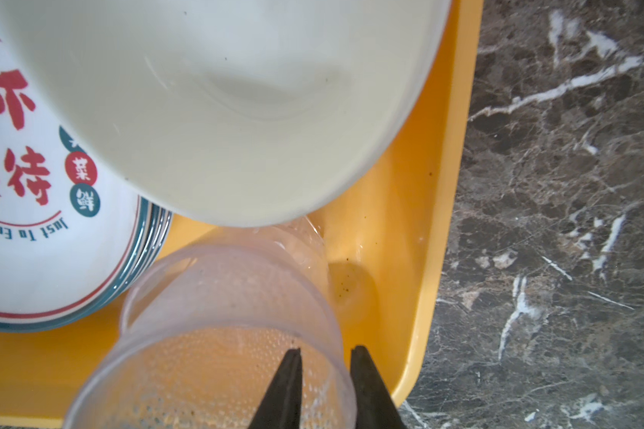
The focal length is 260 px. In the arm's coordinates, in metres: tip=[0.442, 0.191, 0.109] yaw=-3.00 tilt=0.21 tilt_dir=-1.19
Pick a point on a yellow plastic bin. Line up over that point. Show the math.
Yellow plastic bin: at (384, 228)
Spot straight below the gripper: (330, 256)
Offset right in the image: about 0.035 m
Offset up in the image: about 0.023 m
Image right, in the arm's axes = (cos(yaw), sin(yaw)) = (cos(-3.00), sin(-3.00)) = (-0.990, -0.141)
Image up, in the arm's axes = (-sin(yaw), cos(yaw)) = (0.141, -0.990)
Move = offset right * image right + offset up * image up = 0.035 * (-0.990, -0.141) + 0.023 * (0.141, -0.990) = (-0.031, -0.028) m
Target = tip + move = (0.442, 0.191) + (-0.031, -0.028) = (0.411, 0.163) m
Distance to move = sqrt((-0.031)^2 + (-0.028)^2) = 0.042 m
Already lined up (within 0.02 m)? 0.042 >= 0.02, so no
